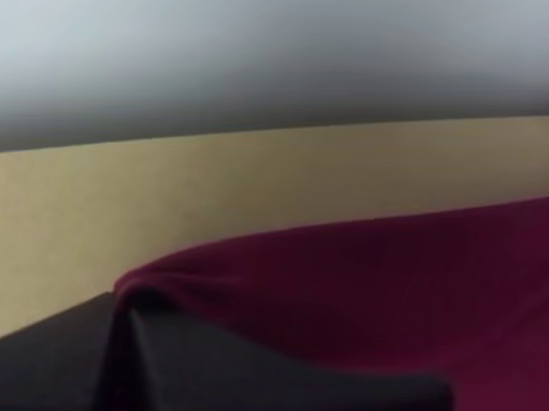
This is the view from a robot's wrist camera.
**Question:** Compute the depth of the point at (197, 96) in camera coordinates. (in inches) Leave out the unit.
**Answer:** 12.3

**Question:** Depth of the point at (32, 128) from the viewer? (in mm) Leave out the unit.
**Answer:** 280

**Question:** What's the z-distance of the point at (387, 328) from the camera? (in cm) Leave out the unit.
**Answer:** 16.3

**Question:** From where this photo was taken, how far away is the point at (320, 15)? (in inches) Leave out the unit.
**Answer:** 11.7

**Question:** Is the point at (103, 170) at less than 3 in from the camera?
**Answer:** no

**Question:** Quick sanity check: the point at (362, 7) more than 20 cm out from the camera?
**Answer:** yes

